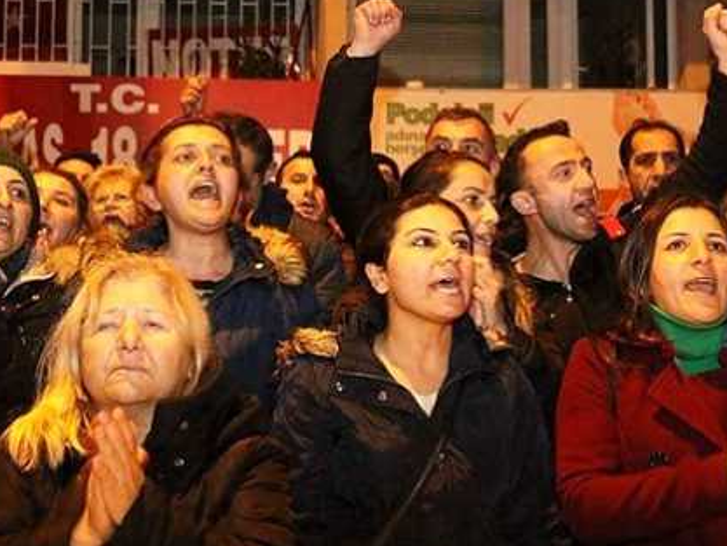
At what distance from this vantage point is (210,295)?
4.21 metres

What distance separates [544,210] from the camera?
4732 millimetres

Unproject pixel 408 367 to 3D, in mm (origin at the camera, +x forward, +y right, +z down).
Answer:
(3767, 117, 243)

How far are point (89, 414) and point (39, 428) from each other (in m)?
0.14

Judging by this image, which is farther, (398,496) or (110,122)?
(110,122)

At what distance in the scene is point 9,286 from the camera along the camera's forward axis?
4534mm

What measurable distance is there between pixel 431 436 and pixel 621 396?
0.48 metres

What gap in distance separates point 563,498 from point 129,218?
2.59 m

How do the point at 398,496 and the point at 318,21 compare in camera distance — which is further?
the point at 318,21

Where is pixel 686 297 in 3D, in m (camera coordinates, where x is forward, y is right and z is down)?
(3.74, 0.82, 0.06)

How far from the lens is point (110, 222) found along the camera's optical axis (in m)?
5.57

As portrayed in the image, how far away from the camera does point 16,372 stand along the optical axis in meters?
3.85

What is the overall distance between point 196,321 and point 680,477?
1150mm

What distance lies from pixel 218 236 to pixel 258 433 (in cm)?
126

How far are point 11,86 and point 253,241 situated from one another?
167 inches

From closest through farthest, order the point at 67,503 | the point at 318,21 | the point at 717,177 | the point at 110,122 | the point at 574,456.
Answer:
the point at 67,503 < the point at 574,456 < the point at 717,177 < the point at 110,122 < the point at 318,21

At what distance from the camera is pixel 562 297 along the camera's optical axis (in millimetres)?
4440

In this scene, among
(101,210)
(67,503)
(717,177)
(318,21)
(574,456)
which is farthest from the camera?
(318,21)

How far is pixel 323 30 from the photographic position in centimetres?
1005

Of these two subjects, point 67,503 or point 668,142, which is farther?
point 668,142

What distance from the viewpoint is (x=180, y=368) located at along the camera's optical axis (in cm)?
321

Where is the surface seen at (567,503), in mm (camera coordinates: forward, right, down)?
(3494, 487, 550)

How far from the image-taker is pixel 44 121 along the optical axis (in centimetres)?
819
